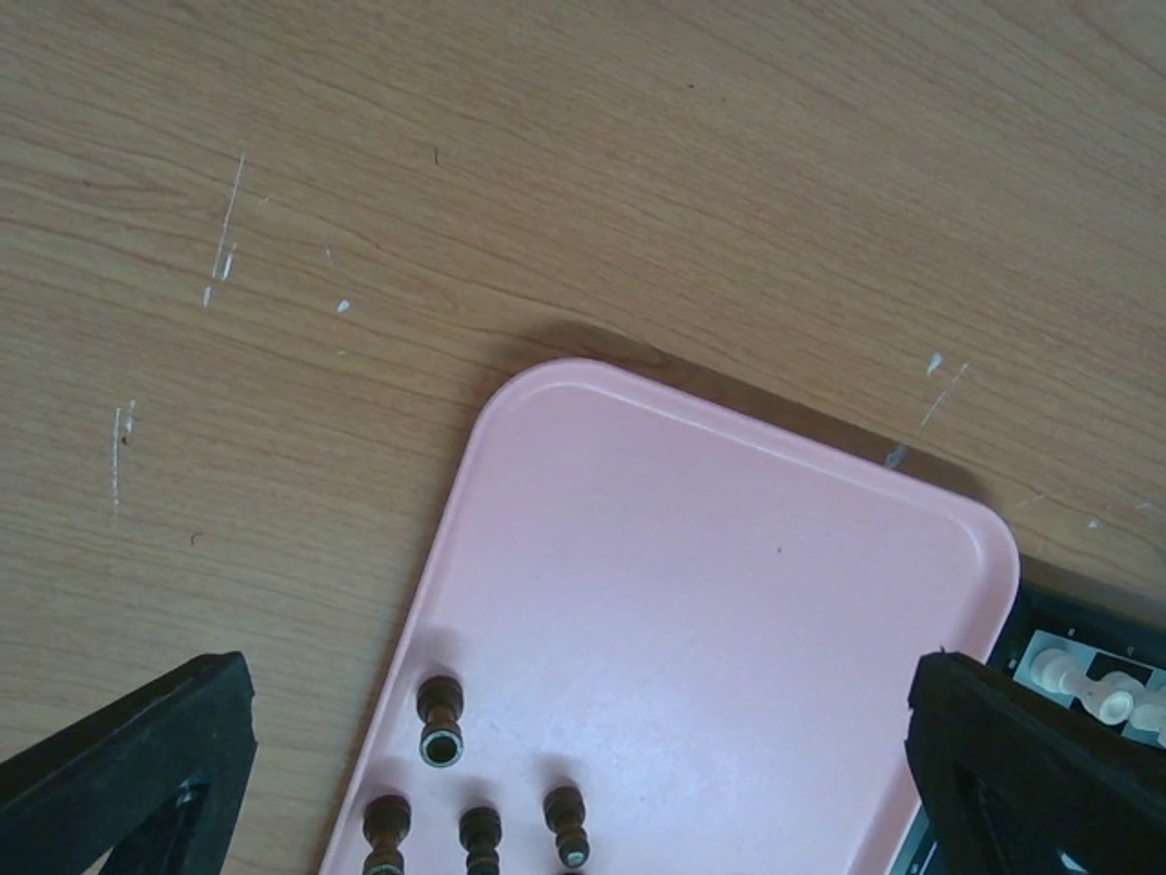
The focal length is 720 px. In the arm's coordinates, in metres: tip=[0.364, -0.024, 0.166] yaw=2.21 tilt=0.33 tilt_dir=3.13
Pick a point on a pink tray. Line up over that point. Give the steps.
Pink tray: pixel (682, 602)
Spot straight below the gripper: (490, 469)
Offset right in the image ≈ 0.068 m
Offset up in the image ≈ -0.054 m
Image right, in the arm's axes = (cos(yaw), sin(yaw)) = (cos(2.21), sin(2.21)) = (-0.597, 0.803)
Image up, in the arm's axes = (-sin(yaw), cos(yaw)) = (-0.803, -0.597)
Move = offset right × image right + offset up × image up = 0.068 × (-0.597, 0.803) + (-0.054) × (-0.803, -0.597) = (0.003, 0.087) m
New position = tip + move = (0.364, -0.024) + (0.003, 0.087) = (0.367, 0.063) m
Distance to move = √(0.003² + 0.087²) = 0.087 m
Lined up before moving (within 0.02 m)? 0.087 ≥ 0.02, so no
